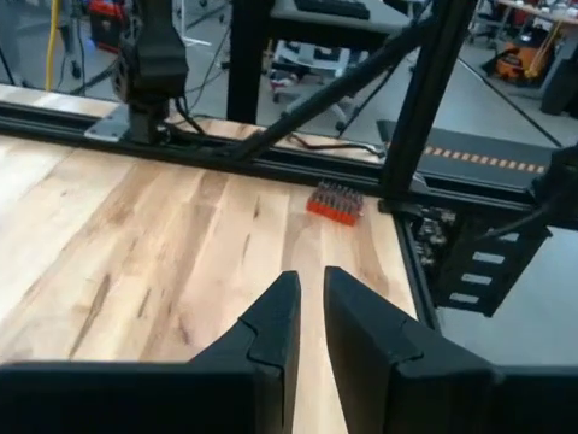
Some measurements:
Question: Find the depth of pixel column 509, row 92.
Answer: 394.7 cm

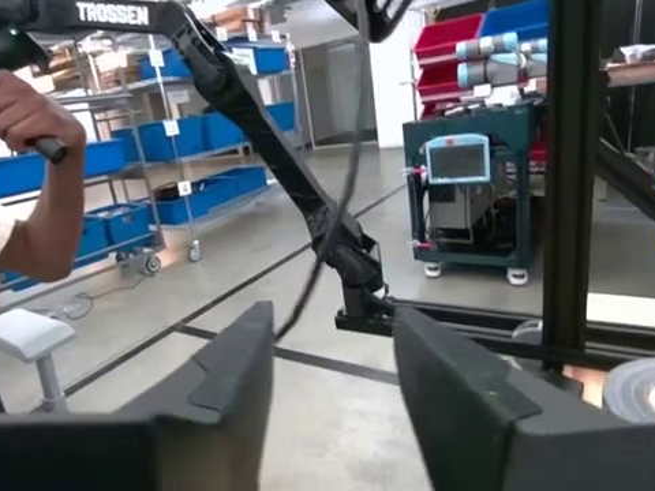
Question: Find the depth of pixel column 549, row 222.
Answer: 45.0 cm

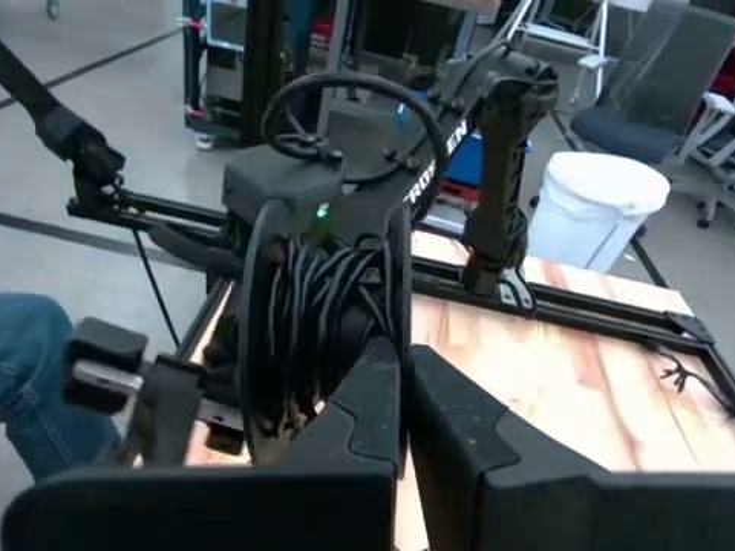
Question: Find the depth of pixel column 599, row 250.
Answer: 189.8 cm

